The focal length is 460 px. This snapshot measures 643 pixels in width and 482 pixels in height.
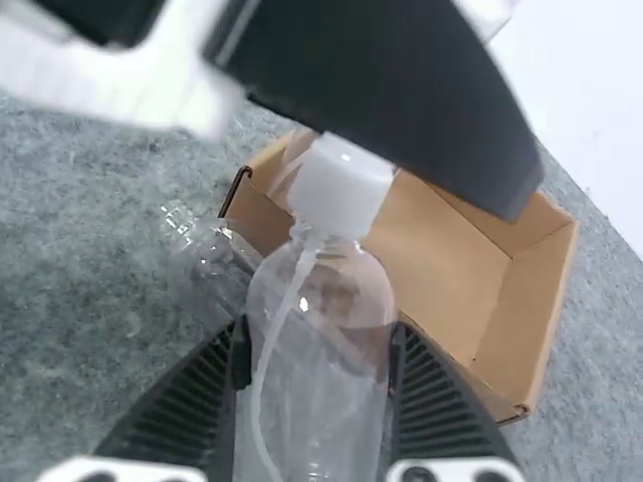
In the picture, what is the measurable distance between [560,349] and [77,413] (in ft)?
0.88

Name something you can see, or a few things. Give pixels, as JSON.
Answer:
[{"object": "clear bottle", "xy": [312, 302]}]

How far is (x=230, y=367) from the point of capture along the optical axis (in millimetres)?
116

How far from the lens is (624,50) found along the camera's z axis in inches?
13.95

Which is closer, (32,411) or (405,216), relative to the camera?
(32,411)

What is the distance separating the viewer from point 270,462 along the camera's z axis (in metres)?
0.13

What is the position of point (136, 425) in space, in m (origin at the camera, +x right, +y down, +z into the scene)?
(-0.033, 0.034, 0.084)

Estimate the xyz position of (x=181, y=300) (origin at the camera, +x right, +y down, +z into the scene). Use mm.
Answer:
(-60, 27, 198)

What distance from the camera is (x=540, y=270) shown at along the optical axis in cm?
24.8

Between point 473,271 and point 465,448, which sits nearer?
point 465,448

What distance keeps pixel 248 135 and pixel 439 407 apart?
0.683 ft

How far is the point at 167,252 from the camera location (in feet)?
0.68

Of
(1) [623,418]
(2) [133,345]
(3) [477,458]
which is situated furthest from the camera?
(1) [623,418]

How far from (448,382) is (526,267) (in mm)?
186

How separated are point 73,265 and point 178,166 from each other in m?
0.07

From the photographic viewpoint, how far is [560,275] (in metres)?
0.23

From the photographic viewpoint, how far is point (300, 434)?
0.13 metres

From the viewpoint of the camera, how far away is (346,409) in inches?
5.20
